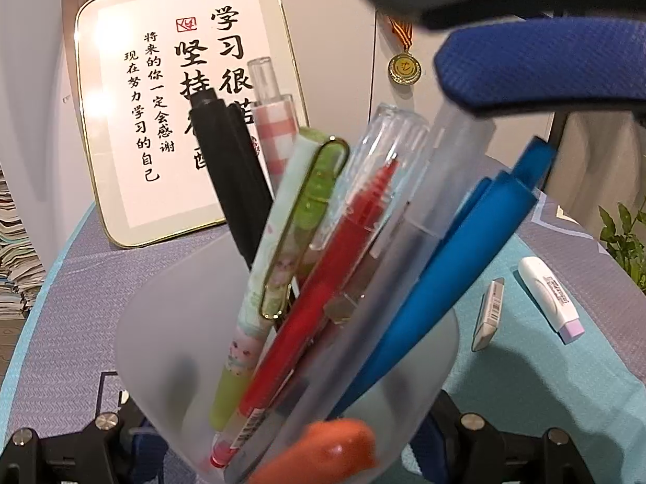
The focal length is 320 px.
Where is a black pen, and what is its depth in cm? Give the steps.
Location: (235, 184)
Edges: (212, 185), (261, 168)
Span in the image = sqrt((261 - 212)^2 + (185 - 168)^2) = 52 px
Actual span: about 1.3 cm
Depth = focal length * actual span / span in the image = 320 * 1.3 / 52 = 8.0 cm
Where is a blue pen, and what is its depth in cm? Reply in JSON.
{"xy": [454, 267], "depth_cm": 5.5}
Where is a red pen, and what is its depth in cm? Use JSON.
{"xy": [334, 267], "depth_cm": 6.2}
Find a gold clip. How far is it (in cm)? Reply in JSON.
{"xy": [292, 236], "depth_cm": 6.5}
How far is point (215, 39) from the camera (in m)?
0.217
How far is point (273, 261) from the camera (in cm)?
6.8
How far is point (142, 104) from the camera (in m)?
0.209
